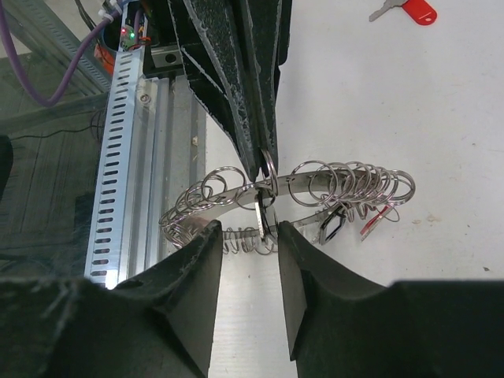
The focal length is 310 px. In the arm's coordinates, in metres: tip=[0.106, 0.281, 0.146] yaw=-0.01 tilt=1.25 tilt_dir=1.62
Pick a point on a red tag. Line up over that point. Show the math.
Red tag: at (424, 15)
Where the gripper would land: (279, 263)
Error right in the picture ≈ 0.166 m
Error up in the picture ≈ 0.259 m
Picture right, in the arm's axes = (cos(yaw), sin(yaw)) = (cos(-0.01), sin(-0.01)) = (1.000, -0.010)
Picture up, in the arm's axes = (-sin(yaw), cos(yaw)) = (0.010, 1.000)
Move = error right * picture right + error up * picture up = 0.166 * (1.000, -0.010) + 0.259 * (0.010, 1.000) = (0.169, 0.257) m
Goal = tip + move = (0.106, 0.281) + (0.169, 0.257) = (0.275, 0.538) m
Length of the move = sqrt(0.169^2 + 0.257^2) = 0.308 m
Lined up already (within 0.02 m)? 0.308 >= 0.02, so no
